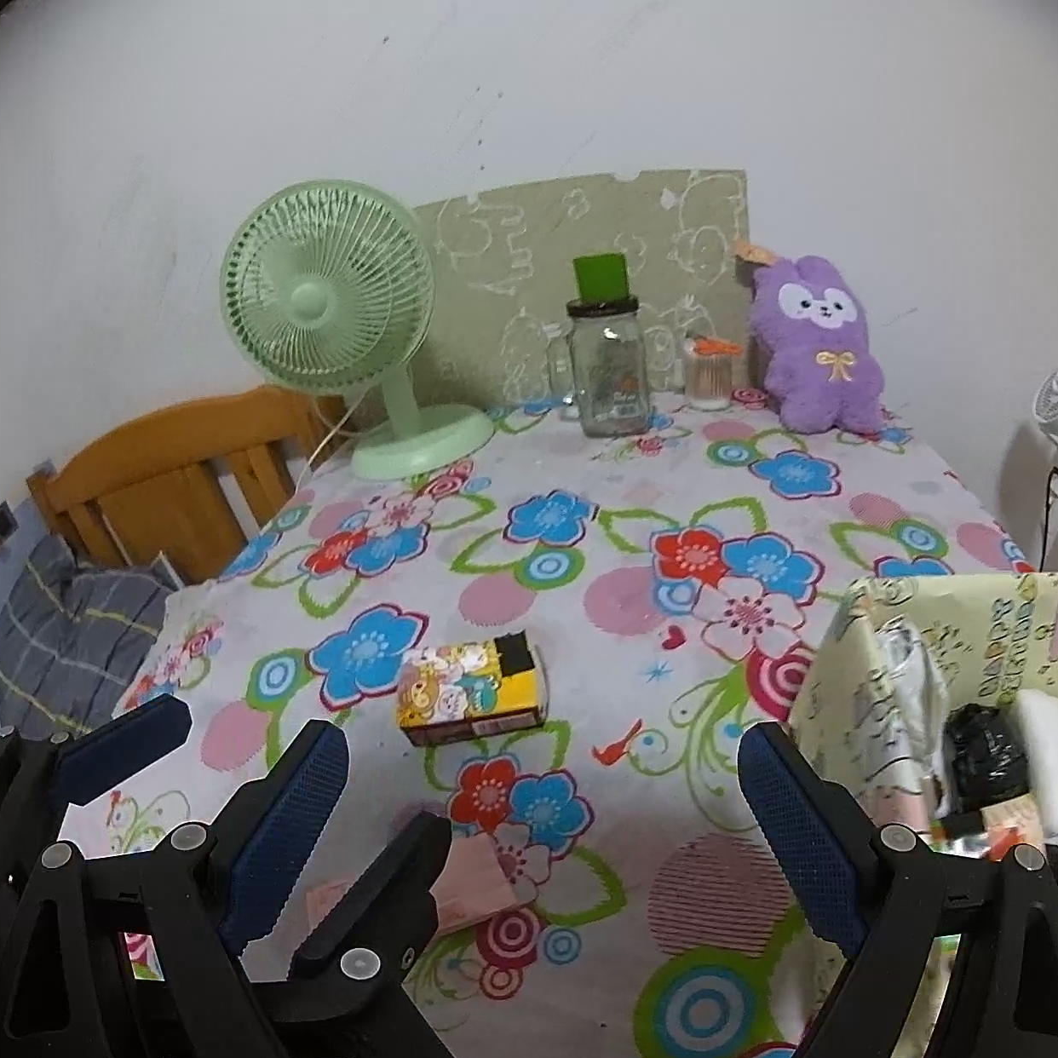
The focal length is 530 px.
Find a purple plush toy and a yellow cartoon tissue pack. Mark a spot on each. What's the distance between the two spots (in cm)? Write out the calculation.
Purple plush toy: pixel (823, 378), depth ~ 44.2 cm
Yellow cartoon tissue pack: pixel (472, 690), depth ~ 25.8 cm
Difference in the image plane ~ 40.8 cm
Depth difference = 44.2 - 25.8 = 18.4 cm
Straight-line distance = sqrt(difference in the image plane**2 + depth difference**2) = sqrt(40.8**2 + 18.4**2) = 44.8 cm
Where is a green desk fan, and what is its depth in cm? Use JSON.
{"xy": [325, 278], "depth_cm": 36.6}
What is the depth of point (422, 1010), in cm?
15.4
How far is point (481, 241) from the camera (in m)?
0.531
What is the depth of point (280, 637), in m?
0.356
